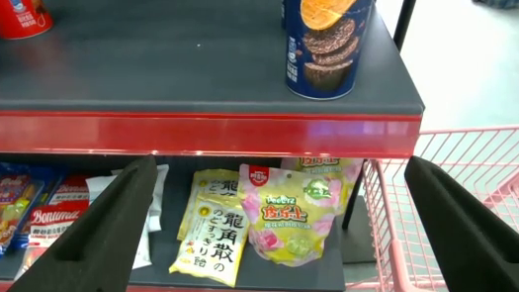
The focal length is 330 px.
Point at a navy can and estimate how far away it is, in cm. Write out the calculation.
Position in the image: (325, 22)
Endpoints: (288, 49), (360, 49)
Apparent span = 360 - 288 = 72 px
Actual span ≈ 5.8 cm
Depth = focal length · actual span / apparent span = 330 · 5.8 / 72 = 26.6 cm
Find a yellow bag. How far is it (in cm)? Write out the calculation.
Position in the image: (213, 244)
Endpoints: (188, 231), (243, 245)
Apparent span = √((243 - 188)² + (245 - 231)²) = 57 px
Actual span ≈ 11.5 cm
Depth = focal length · actual span / apparent span = 330 · 11.5 / 57 = 66.6 cm
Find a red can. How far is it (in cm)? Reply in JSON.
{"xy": [20, 18], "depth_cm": 39.3}
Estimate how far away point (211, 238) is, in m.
0.646
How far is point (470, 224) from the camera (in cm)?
9.1
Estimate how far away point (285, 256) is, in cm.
61.3
